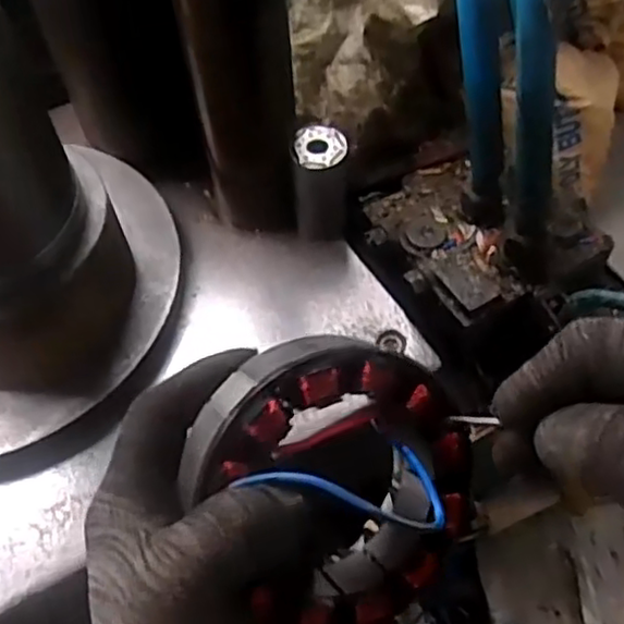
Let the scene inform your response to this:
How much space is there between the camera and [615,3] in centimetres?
98.8

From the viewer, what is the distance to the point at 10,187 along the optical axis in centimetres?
36.1

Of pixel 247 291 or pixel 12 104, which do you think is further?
pixel 247 291

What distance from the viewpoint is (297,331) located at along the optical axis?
0.481 m

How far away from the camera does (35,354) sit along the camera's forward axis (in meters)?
0.406

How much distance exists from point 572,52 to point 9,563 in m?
0.928

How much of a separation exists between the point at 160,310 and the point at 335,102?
0.296m

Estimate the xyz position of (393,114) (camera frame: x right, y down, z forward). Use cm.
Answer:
(7.4, -17.8, 65.2)

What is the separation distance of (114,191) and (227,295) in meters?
0.119

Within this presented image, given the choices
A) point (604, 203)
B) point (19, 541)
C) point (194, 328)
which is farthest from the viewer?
point (604, 203)

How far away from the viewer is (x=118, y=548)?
0.803ft

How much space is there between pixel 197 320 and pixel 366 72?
30.2 centimetres

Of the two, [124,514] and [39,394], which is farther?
[39,394]

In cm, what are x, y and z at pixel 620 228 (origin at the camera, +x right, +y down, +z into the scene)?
(48.5, -13.2, 114.1)

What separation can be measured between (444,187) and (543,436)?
1.481 ft

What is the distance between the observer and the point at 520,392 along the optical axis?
25.0 centimetres

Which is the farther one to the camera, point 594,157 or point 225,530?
point 594,157

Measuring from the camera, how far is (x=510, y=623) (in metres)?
0.731

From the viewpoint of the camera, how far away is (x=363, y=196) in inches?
27.00

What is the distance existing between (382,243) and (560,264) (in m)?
0.151

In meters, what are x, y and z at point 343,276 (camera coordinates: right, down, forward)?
(0.022, -0.025, 0.502)

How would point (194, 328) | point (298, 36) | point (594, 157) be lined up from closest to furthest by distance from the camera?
1. point (194, 328)
2. point (298, 36)
3. point (594, 157)

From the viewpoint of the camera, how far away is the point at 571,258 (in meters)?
0.615
